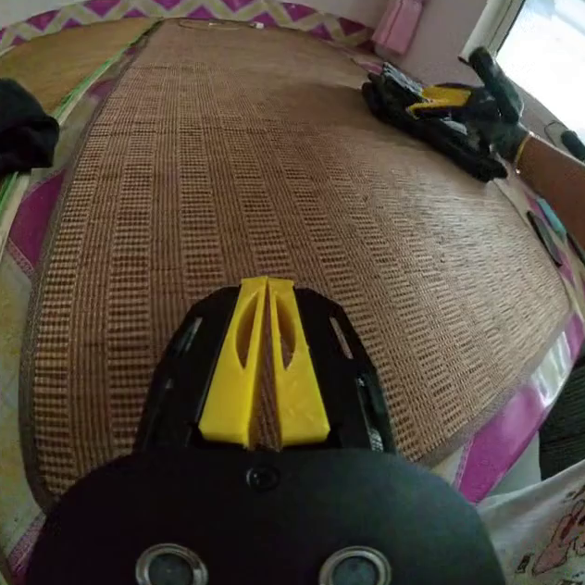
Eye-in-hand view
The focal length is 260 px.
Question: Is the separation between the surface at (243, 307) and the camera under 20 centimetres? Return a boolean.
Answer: true

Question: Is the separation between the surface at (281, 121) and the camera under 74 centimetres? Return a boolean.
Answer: true

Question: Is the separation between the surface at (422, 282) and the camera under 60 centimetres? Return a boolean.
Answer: true

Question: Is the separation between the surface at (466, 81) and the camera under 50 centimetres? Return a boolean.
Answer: false

